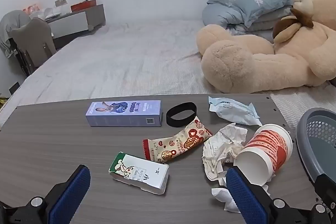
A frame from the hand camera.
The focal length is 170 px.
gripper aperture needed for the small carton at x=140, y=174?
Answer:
4.3 cm
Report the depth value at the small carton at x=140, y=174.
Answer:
22.4 cm
